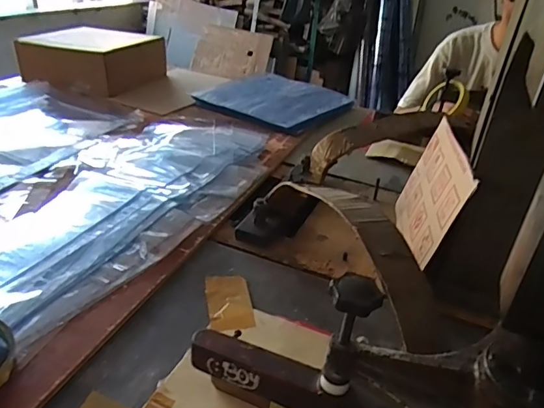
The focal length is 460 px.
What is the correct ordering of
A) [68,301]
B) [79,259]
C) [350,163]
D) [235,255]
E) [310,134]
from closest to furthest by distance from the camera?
[68,301], [79,259], [235,255], [350,163], [310,134]

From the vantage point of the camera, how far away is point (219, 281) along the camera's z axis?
558 millimetres

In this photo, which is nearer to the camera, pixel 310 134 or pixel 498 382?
pixel 498 382

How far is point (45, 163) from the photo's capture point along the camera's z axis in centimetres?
78.4

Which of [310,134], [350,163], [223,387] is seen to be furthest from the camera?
[310,134]

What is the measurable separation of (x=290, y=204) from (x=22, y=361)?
38.1 cm

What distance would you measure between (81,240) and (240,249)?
0.658 feet

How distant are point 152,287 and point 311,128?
599 mm

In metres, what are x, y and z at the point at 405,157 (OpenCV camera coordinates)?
(0.268, -0.094, 0.906)

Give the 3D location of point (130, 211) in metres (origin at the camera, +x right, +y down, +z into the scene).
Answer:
(-0.190, 0.010, 0.621)

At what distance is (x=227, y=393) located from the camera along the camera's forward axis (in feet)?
1.381

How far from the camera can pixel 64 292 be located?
50.3 cm

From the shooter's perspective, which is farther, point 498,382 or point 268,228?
point 268,228

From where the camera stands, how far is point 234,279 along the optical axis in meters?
0.565

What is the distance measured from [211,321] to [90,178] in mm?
343

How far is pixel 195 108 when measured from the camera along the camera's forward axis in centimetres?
106.8

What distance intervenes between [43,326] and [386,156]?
680mm

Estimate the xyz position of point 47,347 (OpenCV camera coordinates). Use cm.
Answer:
(-21.4, 13.7, 44.2)

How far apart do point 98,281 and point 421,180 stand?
1.486 ft

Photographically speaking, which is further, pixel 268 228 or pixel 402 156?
pixel 402 156

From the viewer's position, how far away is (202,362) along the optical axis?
400 millimetres

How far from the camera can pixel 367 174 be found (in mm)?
859

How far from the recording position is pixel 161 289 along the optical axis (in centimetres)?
53.3
